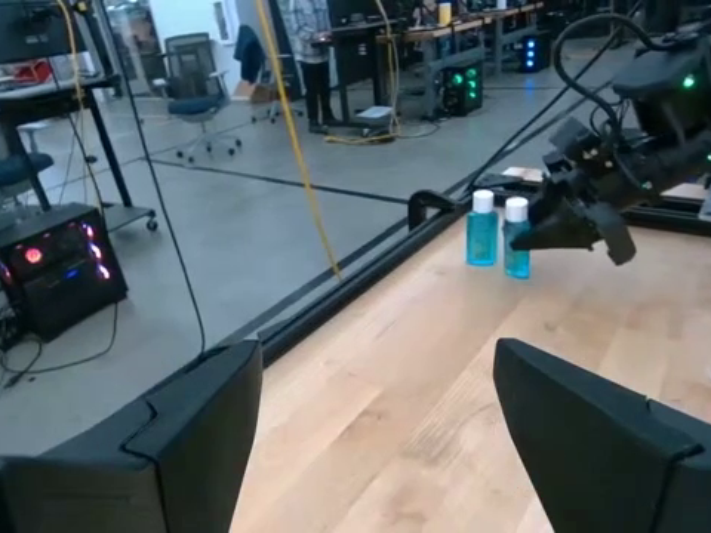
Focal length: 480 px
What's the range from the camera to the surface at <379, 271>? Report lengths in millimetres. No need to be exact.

592 millimeters.

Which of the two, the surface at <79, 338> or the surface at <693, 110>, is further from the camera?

The surface at <79, 338>.

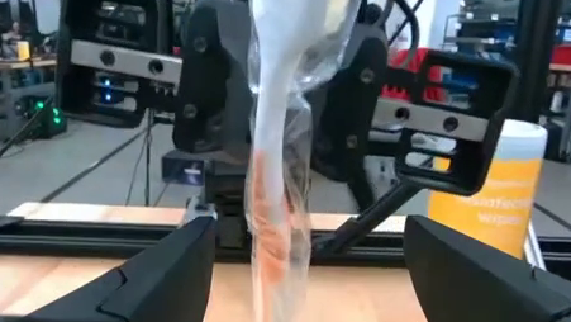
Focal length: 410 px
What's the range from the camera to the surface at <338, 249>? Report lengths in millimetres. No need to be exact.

557 millimeters.

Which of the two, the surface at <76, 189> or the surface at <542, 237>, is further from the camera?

The surface at <76, 189>.

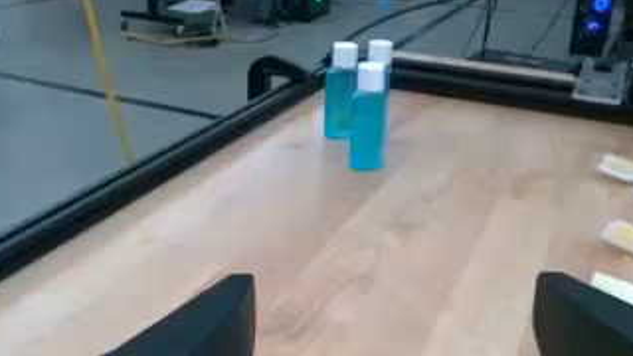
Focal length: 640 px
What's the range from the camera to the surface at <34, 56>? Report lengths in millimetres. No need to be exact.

4210 millimeters.

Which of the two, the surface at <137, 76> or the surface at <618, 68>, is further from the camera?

The surface at <137, 76>.

